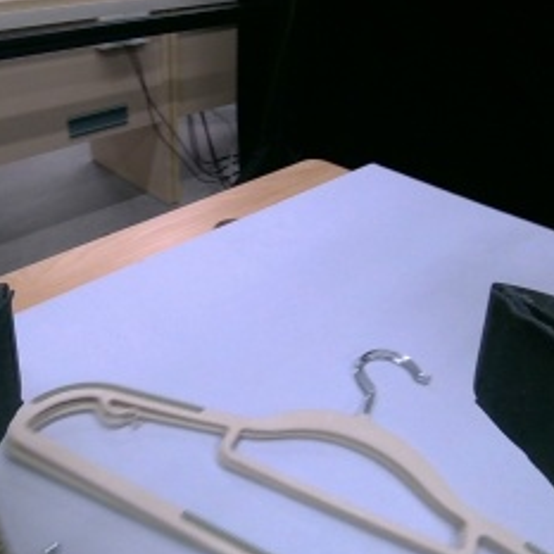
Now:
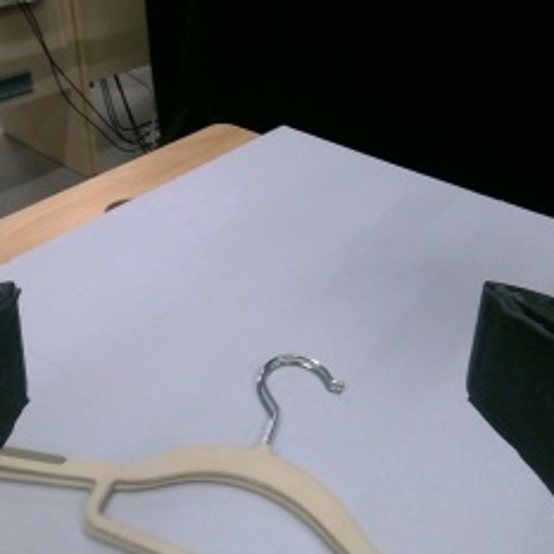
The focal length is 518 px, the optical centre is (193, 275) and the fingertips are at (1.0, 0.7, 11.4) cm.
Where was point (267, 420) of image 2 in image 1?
[364, 398]
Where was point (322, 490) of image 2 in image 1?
[413, 453]
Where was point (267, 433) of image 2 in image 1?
[364, 408]
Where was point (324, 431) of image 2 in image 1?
[414, 411]
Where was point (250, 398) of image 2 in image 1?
[350, 380]
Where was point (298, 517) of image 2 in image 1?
[392, 472]
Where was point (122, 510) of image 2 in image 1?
[248, 451]
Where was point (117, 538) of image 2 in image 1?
[247, 469]
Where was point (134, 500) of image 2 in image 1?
[257, 446]
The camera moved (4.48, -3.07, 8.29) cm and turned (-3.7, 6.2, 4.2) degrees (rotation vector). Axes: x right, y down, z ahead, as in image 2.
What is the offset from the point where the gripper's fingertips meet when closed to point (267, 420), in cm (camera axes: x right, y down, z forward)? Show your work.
In image 1: (364, 398)
Lens distortion: small
Without the rotation = (364, 398) rotated by (3.7, -6.2, -4.2) degrees = (309, 350)
Shift in y = 350 - 420 = -70 px
Pixels from centre = 350 - 275 = 75 px
Depth = (focal length * move down - pixels from centre * move ahead) / shift = (518 * (-3.07) - 75 * 8.29) / (-70) = (-1590.26 - 621.75) / (-70) = -2212.01 / (-70) = 31.6 cm
Right of the camera = (x - centre x) * depth / focal length = (267 - 193) * 31.6 / 518 = 4.5 cm
Down from the camera = (y - centre y) * depth / focal length = (420 - 275) * 31.6 / 518 = 8.8 cm
Offset = (right, down, depth) - fingertips = (4.5, 8.8, 31.6) - (1.0, 0.7, 11.4) = (3.5, 8.1, 20.2) cm
Between the fingers? no
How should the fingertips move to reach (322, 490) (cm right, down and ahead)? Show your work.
In image 1: (413, 453)
Lens distortion: small
Without the rotation = (413, 453) rotated by (3.7, -6.2, -4.2) degrees = (357, 397)
Shift in y = 397 - 490 = -93 px
Pixels from centre = 397 - 275 = 122 px
Depth = (focal length * move down - pixels from centre * move ahead) / shift = (518 * (-3.07) - 122 * 8.29) / (-93) = (-1590.26 - 1011.38) / (-93) = -2601.64 / (-93) = 28.0 cm
Right of the camera = (x - centre x) * depth / focal length = (322 - 193) * 28.0 / 518 = 7.0 cm
Down from the camera = (y - centre y) * depth / focal length = (490 - 275) * 28.0 / 518 = 11.6 cm
Offset = (right, down, depth) - fingertips = (7.0, 11.6, 28.0) - (1.0, 0.7, 11.4) = (6.0, 10.9, 16.6) cm
Between the fingers? no
